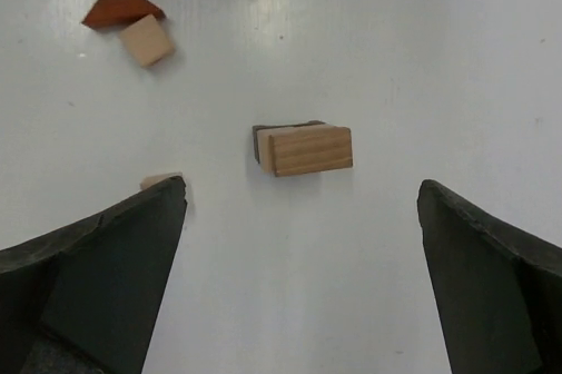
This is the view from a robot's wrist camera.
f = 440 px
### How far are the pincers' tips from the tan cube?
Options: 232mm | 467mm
232mm

